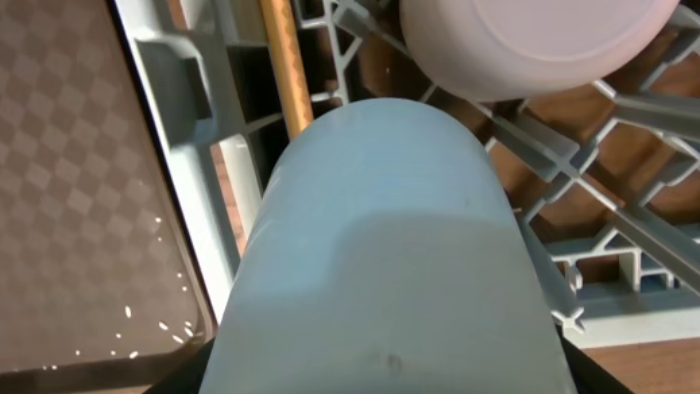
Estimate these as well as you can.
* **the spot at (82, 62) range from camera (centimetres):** 22.5
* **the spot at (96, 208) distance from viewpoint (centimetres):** 24.8
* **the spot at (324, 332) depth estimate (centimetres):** 6.1
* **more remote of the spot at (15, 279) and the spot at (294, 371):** spot at (15, 279)
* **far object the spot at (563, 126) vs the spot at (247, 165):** spot at (563, 126)
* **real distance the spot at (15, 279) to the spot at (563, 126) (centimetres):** 32.0
